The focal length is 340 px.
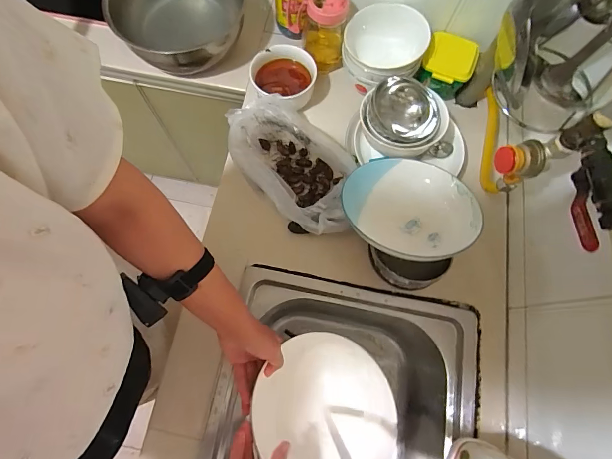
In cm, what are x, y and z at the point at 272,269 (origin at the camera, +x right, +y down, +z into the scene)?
(-6.0, 6.9, 59.8)

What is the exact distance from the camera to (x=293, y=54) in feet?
2.16

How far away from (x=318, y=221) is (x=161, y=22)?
20.87 inches

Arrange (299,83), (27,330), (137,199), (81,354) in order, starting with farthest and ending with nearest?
1. (299,83)
2. (137,199)
3. (81,354)
4. (27,330)

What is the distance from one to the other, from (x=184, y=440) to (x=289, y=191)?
411 mm

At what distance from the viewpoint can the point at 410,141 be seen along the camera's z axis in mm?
577

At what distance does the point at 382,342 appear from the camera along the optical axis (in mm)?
732

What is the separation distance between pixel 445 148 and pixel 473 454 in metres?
0.48

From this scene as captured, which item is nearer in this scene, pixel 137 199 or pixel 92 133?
pixel 92 133

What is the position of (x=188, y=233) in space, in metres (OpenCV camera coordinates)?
(-0.143, 0.004, 0.413)

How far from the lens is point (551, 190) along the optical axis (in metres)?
0.55

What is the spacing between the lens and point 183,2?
2.255 feet

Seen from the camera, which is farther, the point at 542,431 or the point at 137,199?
the point at 542,431

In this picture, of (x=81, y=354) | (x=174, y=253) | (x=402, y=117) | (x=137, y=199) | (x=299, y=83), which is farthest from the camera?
(x=299, y=83)

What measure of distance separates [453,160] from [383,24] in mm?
291

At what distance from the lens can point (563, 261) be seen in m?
0.51

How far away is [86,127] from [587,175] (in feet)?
1.51

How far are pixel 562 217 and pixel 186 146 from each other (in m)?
0.93

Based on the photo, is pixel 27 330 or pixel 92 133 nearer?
pixel 27 330

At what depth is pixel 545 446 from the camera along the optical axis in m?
0.48

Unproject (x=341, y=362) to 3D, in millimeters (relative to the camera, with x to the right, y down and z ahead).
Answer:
(54, 208, 545)

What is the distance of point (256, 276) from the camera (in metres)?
0.59

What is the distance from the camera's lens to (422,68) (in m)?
0.64
